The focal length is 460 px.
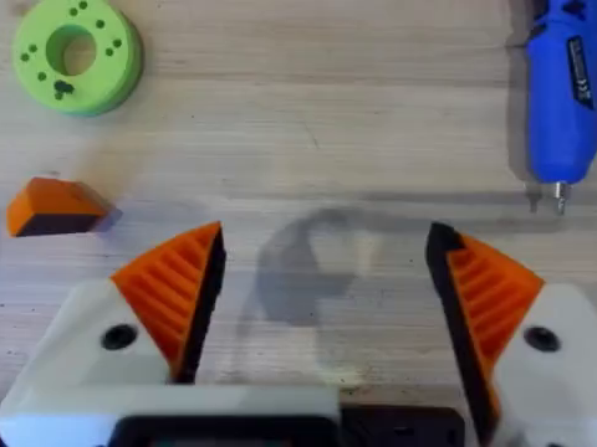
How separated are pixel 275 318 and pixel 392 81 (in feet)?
0.664

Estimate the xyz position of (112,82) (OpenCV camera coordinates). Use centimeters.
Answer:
(-13.5, -10.3, 33.6)

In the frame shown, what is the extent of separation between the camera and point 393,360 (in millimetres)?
344

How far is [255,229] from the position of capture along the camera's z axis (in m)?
0.350

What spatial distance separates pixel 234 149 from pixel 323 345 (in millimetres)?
165

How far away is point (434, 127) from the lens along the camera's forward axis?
34.1cm

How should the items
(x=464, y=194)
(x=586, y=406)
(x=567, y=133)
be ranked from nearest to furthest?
(x=586, y=406), (x=567, y=133), (x=464, y=194)

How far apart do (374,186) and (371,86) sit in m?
0.077

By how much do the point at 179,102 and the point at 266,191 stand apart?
96mm

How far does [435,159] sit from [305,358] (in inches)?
7.15

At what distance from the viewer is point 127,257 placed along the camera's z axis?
1.170 ft

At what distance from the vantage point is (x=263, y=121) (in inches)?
13.75

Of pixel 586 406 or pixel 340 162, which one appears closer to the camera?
pixel 586 406

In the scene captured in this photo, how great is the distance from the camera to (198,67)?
1.155 feet

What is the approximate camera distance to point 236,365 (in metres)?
0.352

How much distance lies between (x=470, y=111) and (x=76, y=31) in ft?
0.997

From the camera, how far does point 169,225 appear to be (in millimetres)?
354

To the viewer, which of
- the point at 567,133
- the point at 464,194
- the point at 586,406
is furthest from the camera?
the point at 464,194

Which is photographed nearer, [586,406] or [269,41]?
[586,406]

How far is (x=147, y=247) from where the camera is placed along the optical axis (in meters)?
0.355

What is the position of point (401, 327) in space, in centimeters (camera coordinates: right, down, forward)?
(7.8, 7.9, 34.4)

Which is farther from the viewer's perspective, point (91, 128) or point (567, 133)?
point (91, 128)

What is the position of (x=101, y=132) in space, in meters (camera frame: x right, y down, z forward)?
(-0.151, -0.071, 0.357)
